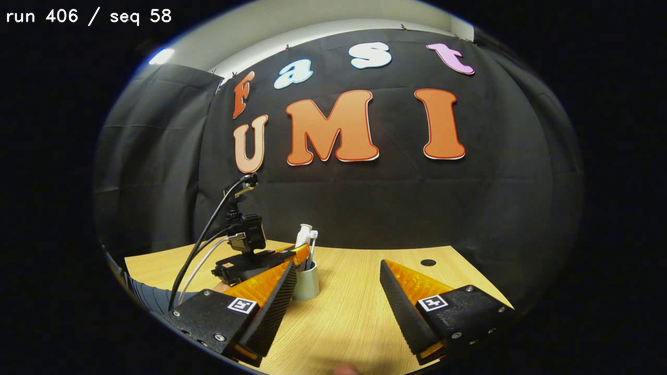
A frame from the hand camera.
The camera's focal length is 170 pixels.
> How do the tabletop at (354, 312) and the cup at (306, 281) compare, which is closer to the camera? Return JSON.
{"estimate": "tabletop"}
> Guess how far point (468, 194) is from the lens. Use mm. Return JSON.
{"estimate_mm": 433}
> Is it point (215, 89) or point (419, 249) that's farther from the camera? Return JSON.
{"estimate": "point (215, 89)"}
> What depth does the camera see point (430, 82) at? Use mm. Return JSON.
{"estimate_mm": 405}
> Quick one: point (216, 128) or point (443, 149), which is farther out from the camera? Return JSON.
{"estimate": "point (216, 128)"}
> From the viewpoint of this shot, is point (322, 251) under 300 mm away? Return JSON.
{"estimate": false}
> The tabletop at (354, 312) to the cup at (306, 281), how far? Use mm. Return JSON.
{"estimate_mm": 127}
